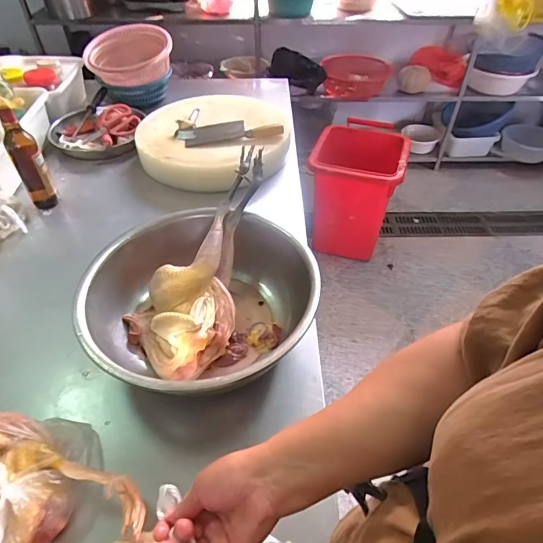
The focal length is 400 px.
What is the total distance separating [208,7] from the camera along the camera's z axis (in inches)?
82.71

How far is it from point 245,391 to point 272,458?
1.127ft

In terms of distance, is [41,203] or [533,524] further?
[41,203]

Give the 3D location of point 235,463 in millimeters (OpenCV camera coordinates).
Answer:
(-32, 168, 352)

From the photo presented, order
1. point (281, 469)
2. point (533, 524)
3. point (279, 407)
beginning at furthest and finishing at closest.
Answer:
point (279, 407), point (281, 469), point (533, 524)

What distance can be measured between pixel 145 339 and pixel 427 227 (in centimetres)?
180.7

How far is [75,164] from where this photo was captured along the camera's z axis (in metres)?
1.17

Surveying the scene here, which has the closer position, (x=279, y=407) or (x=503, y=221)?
(x=279, y=407)

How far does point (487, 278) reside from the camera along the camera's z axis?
1.87 m

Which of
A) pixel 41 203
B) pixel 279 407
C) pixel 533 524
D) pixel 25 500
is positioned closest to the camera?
pixel 533 524

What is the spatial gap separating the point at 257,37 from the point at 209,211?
211.6 centimetres

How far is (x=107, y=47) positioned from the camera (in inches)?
52.12

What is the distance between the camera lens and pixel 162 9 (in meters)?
2.14

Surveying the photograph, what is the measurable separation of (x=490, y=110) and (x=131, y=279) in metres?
2.09

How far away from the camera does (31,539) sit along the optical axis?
18.71 inches

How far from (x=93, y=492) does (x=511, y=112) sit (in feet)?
7.83

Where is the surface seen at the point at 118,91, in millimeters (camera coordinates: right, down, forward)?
(-521, -612, 1379)

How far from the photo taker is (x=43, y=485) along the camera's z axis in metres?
0.50

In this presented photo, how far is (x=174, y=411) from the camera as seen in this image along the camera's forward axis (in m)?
0.68

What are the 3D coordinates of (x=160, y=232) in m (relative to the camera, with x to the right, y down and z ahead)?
(-0.207, -0.073, 0.756)

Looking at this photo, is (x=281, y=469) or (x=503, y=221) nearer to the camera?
(x=281, y=469)

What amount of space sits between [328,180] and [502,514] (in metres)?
1.55

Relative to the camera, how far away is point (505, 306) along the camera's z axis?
1.004ft
